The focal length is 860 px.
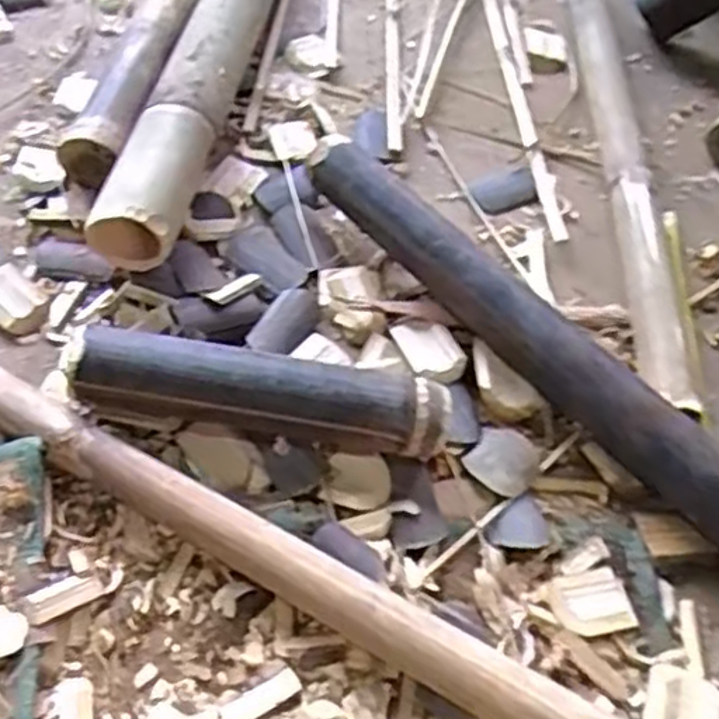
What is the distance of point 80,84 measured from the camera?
0.796 meters

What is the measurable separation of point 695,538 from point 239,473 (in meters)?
0.324

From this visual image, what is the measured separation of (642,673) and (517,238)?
1.212ft

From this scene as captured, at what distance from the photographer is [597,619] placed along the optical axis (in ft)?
1.989

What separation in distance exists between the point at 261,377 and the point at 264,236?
18.4 centimetres

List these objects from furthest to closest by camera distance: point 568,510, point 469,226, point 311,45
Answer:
point 311,45
point 469,226
point 568,510

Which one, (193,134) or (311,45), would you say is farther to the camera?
(311,45)

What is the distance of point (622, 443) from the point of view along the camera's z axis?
641 mm

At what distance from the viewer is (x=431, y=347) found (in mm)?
686

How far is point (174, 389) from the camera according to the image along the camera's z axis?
0.586 m

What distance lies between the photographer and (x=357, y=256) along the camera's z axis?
0.738m

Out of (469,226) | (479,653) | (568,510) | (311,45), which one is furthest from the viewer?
(311,45)

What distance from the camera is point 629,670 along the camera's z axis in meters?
0.593

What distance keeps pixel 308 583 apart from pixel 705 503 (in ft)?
0.911

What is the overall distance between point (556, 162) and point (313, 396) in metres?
0.406

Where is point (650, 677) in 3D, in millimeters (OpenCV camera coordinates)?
(181, 199, 590)

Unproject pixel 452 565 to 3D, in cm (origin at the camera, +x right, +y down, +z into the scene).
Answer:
(6.0, 13.6, 60.0)

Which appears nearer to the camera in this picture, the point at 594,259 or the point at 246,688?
the point at 246,688

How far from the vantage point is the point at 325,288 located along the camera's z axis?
2.320ft

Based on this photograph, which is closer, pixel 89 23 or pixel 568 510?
pixel 568 510

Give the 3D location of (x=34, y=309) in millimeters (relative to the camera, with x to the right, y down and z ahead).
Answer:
(-257, -39, 649)

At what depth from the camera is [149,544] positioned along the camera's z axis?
0.570m

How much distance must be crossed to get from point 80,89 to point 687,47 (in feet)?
2.215
